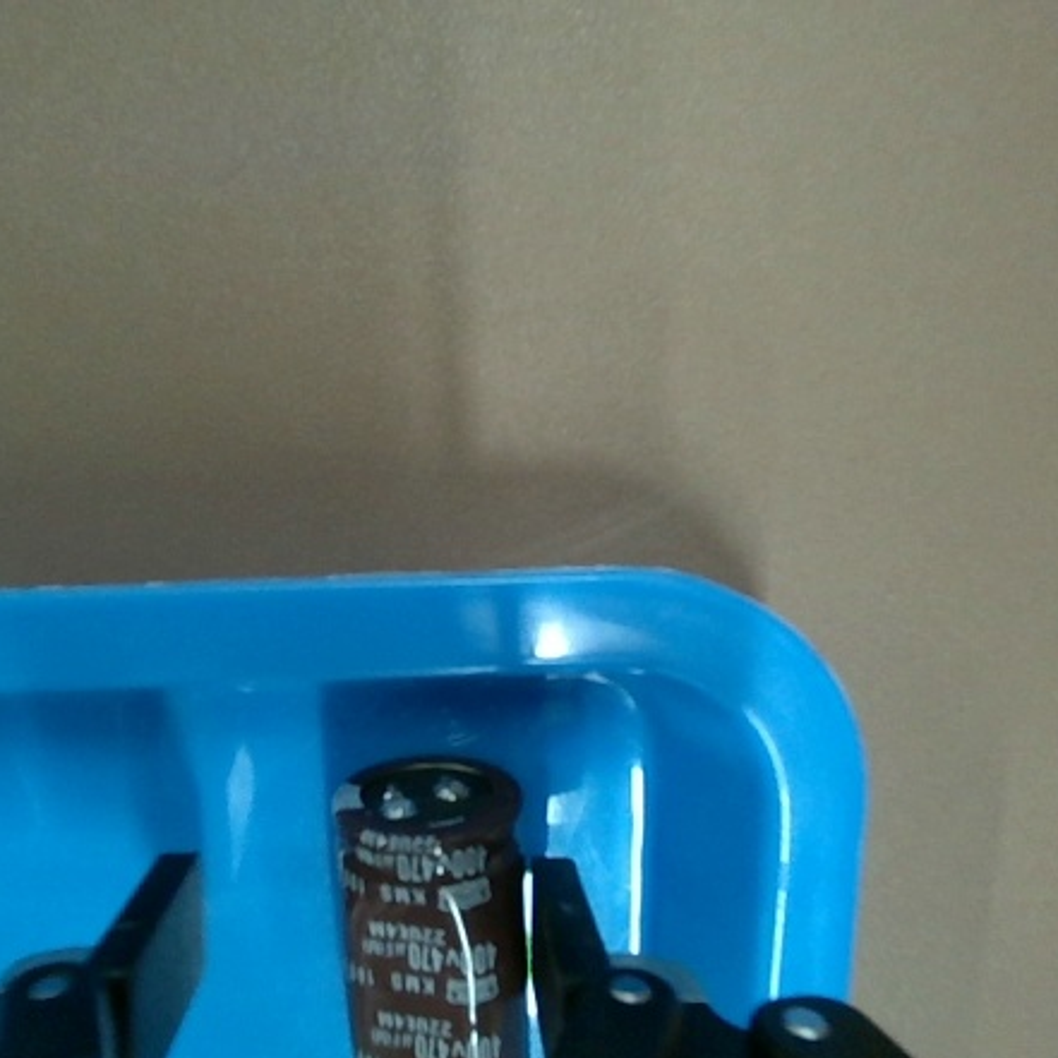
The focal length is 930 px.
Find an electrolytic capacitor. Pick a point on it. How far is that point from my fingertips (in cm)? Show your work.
Where the fingertips would meet: at (361, 937), depth ≈ 16.4 cm
Electrolytic capacitor: at (428, 924), depth ≈ 13.8 cm
Forward = object depth − fingertip depth = 13.8 − 16.4 = -2.6 cm
Right of the fingertips ≈ 1.2 cm
Down from the fingertips ≈ -1.2 cm
Total distance = √(forward² + right² + down²) = √((-2.6)² + 1.2² + (-1.2)²) = 3.1 cm
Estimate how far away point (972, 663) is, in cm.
16.1
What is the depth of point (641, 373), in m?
0.149
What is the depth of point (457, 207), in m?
0.143
